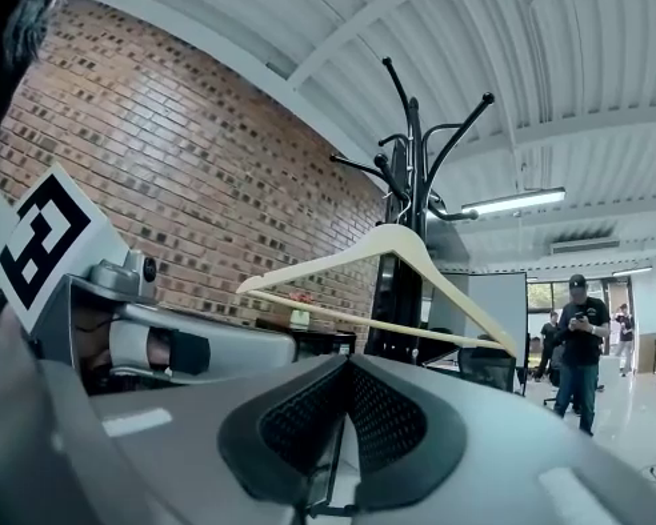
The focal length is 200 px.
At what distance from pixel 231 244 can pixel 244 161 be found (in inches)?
18.54

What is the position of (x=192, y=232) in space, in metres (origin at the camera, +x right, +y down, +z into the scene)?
(-0.636, -0.136, 0.861)

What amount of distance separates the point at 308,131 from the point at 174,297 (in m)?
1.347

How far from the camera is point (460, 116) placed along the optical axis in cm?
125.0

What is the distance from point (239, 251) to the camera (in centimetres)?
100.9

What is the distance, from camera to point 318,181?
4.476 feet

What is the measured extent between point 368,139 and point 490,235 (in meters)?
2.551

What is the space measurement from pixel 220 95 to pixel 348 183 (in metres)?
1.097

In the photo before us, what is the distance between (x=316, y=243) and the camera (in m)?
1.333

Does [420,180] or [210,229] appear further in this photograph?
[210,229]

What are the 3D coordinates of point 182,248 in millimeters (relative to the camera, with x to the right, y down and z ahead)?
(-667, -60, 827)

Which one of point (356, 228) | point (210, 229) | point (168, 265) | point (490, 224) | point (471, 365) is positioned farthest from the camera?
point (490, 224)

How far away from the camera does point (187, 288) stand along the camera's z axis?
2.735 ft

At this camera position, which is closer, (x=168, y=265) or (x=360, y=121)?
(x=168, y=265)

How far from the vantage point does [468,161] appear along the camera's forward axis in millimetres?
1508

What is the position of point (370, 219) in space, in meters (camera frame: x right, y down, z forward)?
(0.367, -0.385, 1.723)

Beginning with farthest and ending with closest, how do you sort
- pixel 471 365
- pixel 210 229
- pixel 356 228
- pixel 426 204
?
pixel 356 228, pixel 471 365, pixel 210 229, pixel 426 204

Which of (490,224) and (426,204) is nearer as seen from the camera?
(426,204)

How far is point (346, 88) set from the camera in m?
1.323

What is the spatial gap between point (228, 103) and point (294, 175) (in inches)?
23.65

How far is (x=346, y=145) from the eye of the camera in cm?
157.9

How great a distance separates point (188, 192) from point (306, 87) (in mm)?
1311

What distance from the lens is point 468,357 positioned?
1.079 meters
